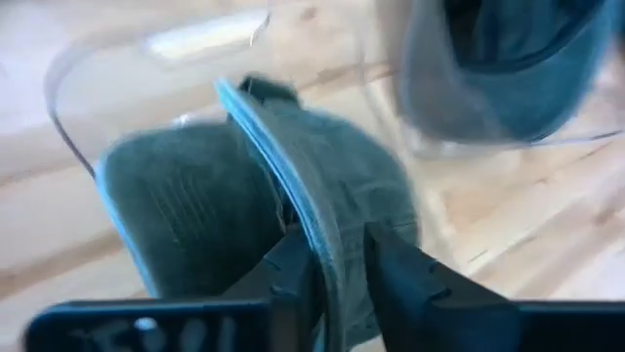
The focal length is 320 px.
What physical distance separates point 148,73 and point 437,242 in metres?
0.320

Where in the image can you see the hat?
[326, 220]

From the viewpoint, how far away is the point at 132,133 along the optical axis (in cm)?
25.0

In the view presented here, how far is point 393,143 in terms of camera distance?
33.4 centimetres

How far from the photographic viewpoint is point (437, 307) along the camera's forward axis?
2.20 inches

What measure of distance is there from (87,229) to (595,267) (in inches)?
22.84

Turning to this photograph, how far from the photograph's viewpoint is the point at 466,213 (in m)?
0.356

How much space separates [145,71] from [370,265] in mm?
255

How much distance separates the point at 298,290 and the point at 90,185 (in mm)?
241

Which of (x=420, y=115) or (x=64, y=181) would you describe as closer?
(x=64, y=181)

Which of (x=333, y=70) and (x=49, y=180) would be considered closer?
(x=49, y=180)

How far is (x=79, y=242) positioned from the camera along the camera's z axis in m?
0.229

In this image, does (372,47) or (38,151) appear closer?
(38,151)

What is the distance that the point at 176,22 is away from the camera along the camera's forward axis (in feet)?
0.895

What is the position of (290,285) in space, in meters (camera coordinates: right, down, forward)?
(-0.005, 0.021, 0.063)

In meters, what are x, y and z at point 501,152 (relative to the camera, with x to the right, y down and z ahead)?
(0.228, -0.032, 0.384)

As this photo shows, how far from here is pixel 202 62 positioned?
10.88 inches

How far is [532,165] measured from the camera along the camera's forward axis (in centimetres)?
40.4
